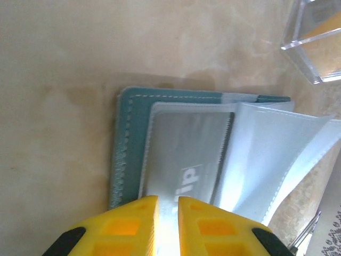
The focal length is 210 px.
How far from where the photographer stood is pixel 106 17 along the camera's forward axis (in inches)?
2.62

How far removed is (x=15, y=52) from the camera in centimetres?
5.4

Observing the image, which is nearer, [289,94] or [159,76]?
[159,76]

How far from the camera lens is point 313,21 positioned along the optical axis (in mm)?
147

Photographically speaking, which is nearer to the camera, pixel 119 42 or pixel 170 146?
pixel 119 42

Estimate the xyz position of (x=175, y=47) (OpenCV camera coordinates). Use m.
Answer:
(0.003, -0.035, 0.088)

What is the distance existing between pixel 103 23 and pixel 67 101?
2.7cm

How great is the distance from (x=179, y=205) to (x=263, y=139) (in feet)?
0.273

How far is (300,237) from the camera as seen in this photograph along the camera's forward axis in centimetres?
49.1

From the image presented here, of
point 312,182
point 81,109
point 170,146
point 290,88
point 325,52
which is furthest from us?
point 312,182

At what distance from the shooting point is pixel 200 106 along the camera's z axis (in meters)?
0.098

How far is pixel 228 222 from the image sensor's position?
0.069 m

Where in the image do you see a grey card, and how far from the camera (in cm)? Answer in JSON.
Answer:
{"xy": [186, 160], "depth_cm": 10.2}

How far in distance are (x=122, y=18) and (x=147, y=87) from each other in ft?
0.080

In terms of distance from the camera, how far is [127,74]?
0.077m

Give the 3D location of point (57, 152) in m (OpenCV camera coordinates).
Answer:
(-0.036, 0.008, 0.068)

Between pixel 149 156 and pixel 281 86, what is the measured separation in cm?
14.2

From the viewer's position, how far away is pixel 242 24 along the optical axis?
114mm
